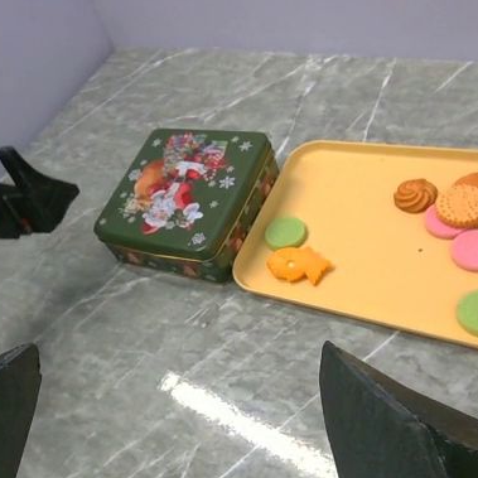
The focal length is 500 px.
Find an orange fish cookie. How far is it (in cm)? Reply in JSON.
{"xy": [291, 264], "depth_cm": 51.4}
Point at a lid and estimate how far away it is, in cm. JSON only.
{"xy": [186, 188], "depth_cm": 55.9}
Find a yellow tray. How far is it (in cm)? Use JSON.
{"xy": [395, 279], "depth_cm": 47.6}
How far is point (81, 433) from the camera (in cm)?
51.4
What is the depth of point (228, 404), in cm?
47.1
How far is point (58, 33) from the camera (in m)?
0.868
